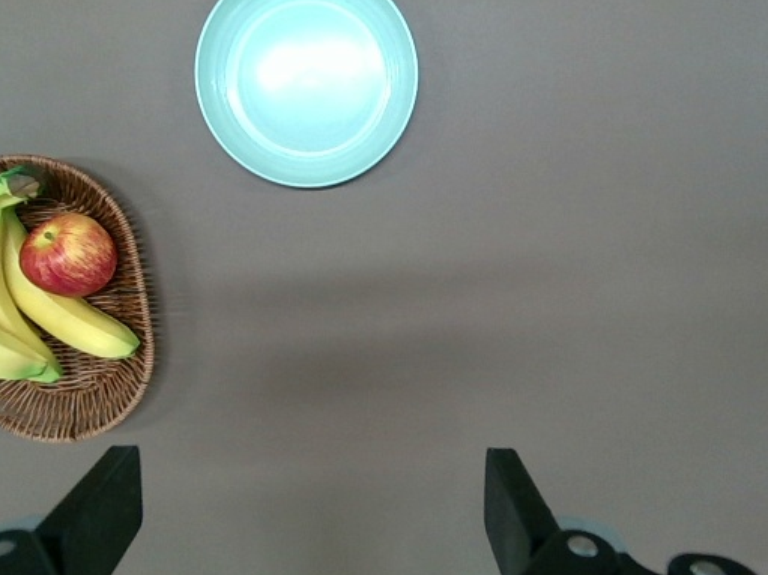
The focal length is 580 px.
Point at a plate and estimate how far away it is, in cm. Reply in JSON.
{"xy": [305, 68], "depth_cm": 53.3}
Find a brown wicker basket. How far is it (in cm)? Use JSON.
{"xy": [95, 395], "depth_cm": 57.9}
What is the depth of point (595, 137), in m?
0.546
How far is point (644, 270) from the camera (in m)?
0.566
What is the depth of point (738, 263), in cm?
56.4
